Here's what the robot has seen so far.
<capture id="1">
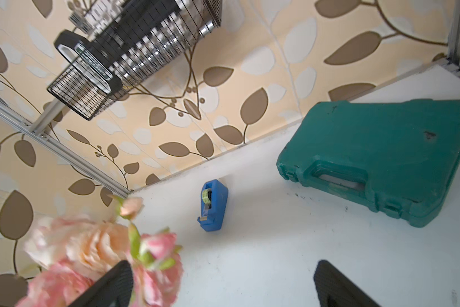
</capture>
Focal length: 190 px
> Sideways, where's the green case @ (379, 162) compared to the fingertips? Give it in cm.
right by 23.6
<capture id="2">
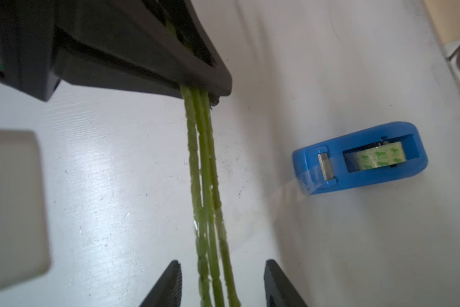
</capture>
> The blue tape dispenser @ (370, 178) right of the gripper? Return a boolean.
true
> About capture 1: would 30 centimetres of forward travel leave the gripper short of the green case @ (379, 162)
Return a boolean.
false
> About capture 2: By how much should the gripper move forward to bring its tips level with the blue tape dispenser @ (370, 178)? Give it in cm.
10.0
